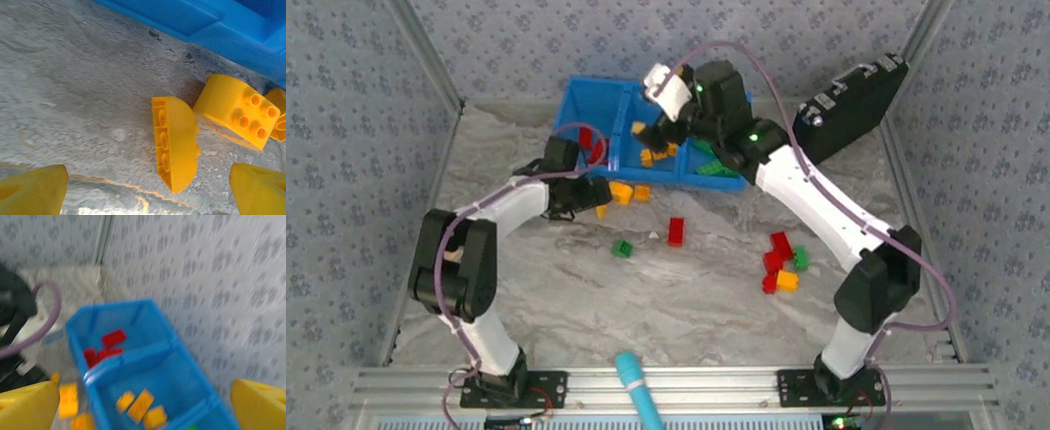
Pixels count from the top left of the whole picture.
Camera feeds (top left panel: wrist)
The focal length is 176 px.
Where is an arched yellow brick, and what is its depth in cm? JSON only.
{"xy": [176, 143], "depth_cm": 11.2}
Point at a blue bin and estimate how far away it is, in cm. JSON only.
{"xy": [214, 22], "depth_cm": 9.0}
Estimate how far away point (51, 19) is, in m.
0.119
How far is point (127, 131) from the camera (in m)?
0.136
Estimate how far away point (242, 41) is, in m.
0.096
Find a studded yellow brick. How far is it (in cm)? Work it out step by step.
Pixel: (236, 112)
Opposite edges: (201, 92), (272, 129)
Size in the image = √((272 − 201)² + (129 − 92)²) = 80 px
Physical size ≈ 5.6 cm
Distance from the camera = focal length × physical size / size in the image = 176 × 5.6 / 80 = 12.3 cm
